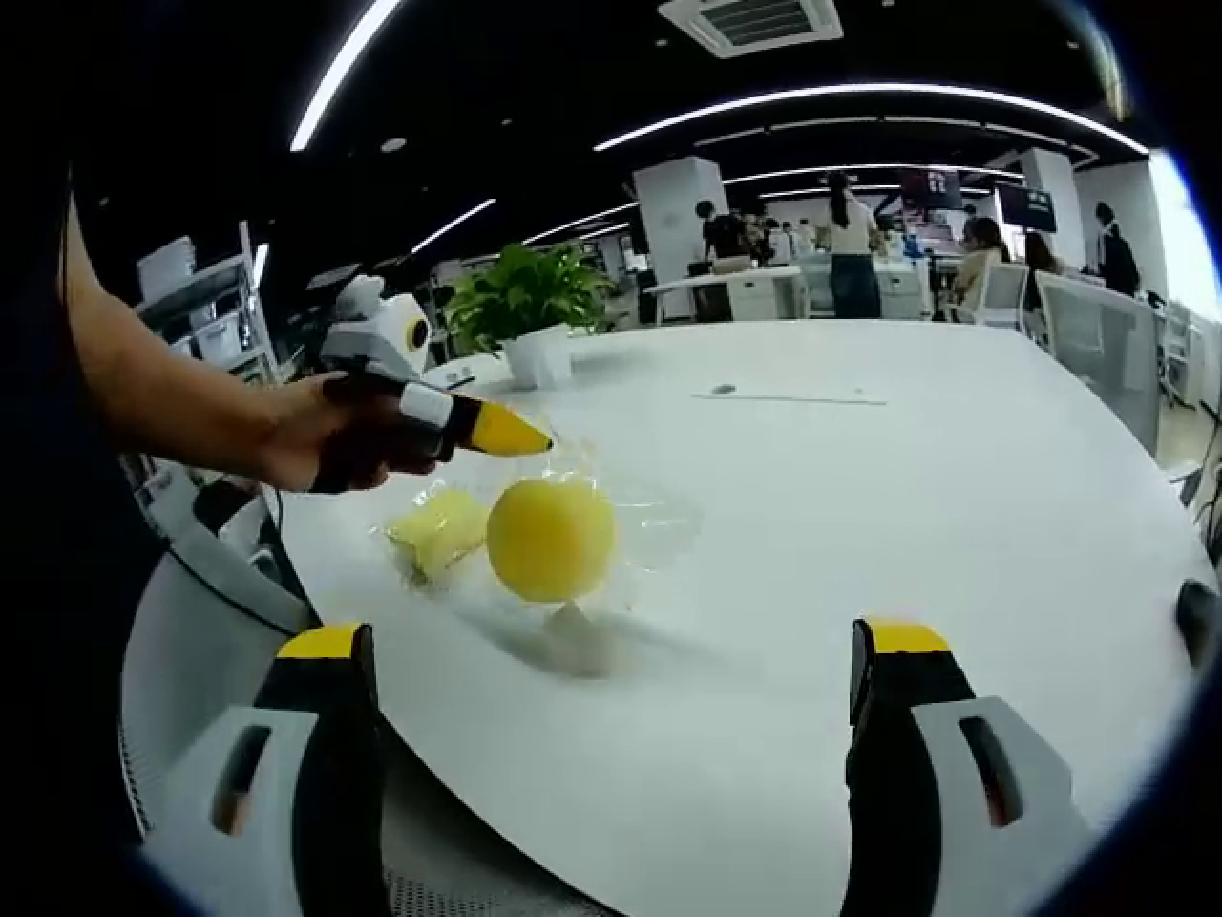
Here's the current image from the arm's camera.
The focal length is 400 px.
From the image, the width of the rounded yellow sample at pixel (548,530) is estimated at 8.1 cm.
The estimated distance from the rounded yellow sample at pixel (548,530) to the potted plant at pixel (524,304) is 67.0 cm.
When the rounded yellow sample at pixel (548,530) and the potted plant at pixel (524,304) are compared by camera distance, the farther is the potted plant.
